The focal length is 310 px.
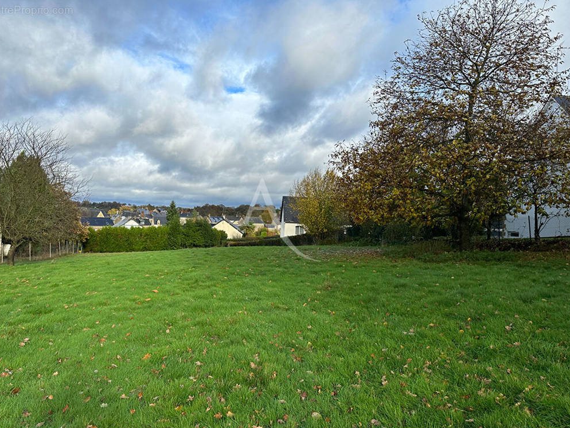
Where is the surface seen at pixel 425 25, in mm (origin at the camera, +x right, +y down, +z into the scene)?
(5576, -7451, 12554)

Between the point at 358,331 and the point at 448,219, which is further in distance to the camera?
the point at 448,219

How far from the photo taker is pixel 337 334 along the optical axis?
487 cm

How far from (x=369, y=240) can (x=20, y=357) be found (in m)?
23.6

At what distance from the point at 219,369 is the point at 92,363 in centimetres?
178

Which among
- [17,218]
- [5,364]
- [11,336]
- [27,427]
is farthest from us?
[17,218]

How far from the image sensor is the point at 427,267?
32.2 ft

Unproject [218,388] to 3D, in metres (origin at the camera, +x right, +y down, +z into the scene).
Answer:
(-0.74, 1.96, 3.43)

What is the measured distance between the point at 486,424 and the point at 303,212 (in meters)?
28.9

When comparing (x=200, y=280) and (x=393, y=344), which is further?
(x=200, y=280)

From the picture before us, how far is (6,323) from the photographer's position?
5.62 metres

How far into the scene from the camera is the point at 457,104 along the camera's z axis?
36.4 feet

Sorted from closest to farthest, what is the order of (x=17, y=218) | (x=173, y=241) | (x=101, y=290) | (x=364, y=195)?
1. (x=101, y=290)
2. (x=364, y=195)
3. (x=17, y=218)
4. (x=173, y=241)

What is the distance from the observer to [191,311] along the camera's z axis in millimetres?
6288

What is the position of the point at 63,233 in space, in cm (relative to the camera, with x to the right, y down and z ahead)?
(-1575, 143, 2169)

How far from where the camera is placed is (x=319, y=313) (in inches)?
235

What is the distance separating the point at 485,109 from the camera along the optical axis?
1143 cm

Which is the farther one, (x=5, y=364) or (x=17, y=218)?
(x=17, y=218)

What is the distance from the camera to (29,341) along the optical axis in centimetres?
481

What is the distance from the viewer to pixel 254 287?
8.15 metres

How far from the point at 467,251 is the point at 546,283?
5.46 metres

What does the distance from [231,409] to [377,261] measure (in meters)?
9.39

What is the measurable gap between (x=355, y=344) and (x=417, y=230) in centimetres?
1739
